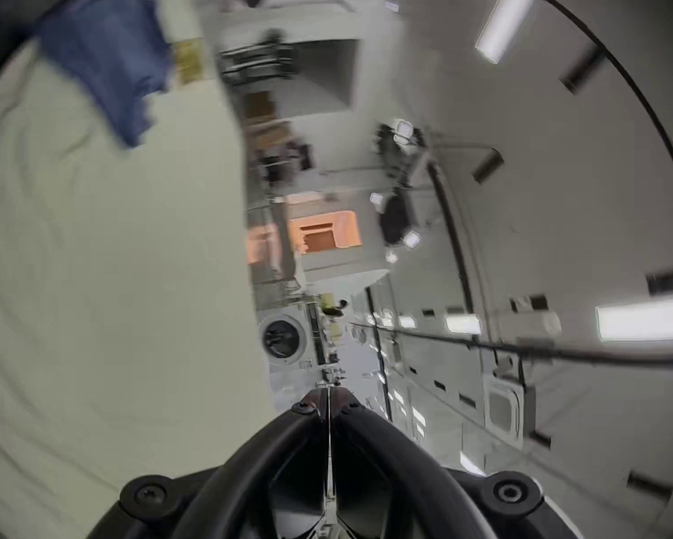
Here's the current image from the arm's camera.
[request] In this picture, how far from the camera is point (148, 464), in metres? Digits only.
[reply] 0.25
[request] In this picture, how far from the camera is point (150, 128), in metres? Digits only.
[reply] 0.40
[request] In this picture, how far from the camera is point (499, 400), in metres? Digits only.
[reply] 2.97
[request] In this picture, how far from the camera is point (374, 93), in metres? Digits only.
[reply] 4.73
[request] In this picture, how far from the camera is point (368, 96), in metres? Digits only.
[reply] 4.79
[request] In this picture, how far from the camera is point (122, 272), in metres? Digits only.
[reply] 0.32
